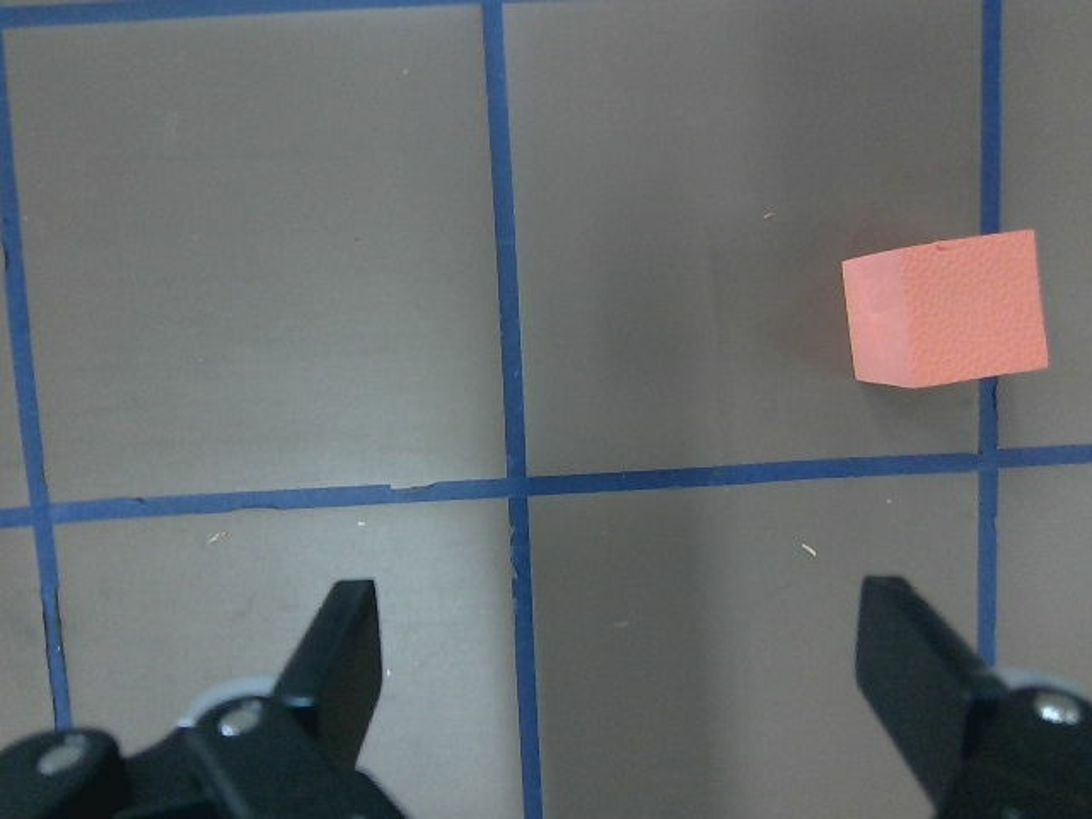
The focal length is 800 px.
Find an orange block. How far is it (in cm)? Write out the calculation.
Position in the image: (942, 311)
Opposite edges: (936, 243), (955, 380)
Apparent size = √((955 − 936)² + (380 − 243)²) = 138 px
Physical size ≈ 5.9 cm
Distance from the camera = focal length × physical size ÷ apparent size = 800 × 5.9 ÷ 138 = 34.2 cm
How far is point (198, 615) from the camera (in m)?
0.406
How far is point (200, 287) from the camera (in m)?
0.391
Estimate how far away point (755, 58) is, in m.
0.387
